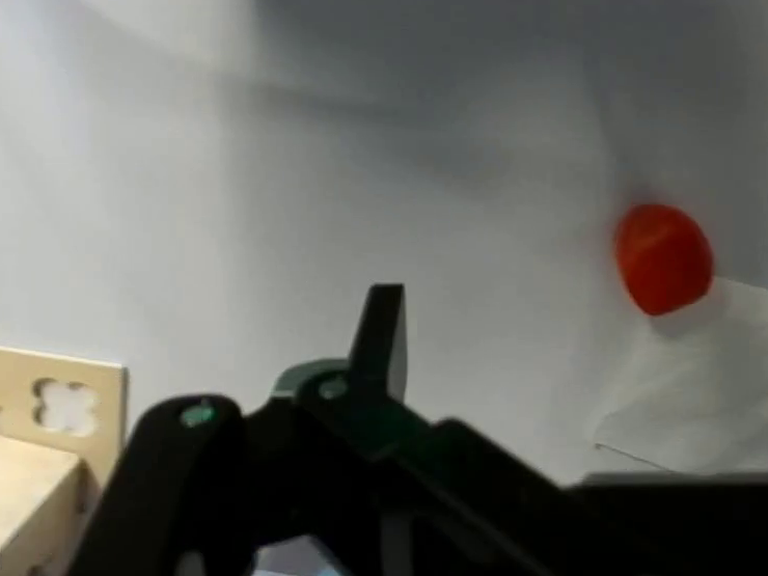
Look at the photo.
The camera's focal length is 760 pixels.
For this image, determine the depth of the red toy. Give it in cm. Tell me briefly.
Answer:
The estimated depth of the red toy from the camera is 39.8cm.
How broad is the red toy, in cm? Tell me briefly.
Answer:
The width across the red toy works out to 4.9cm.
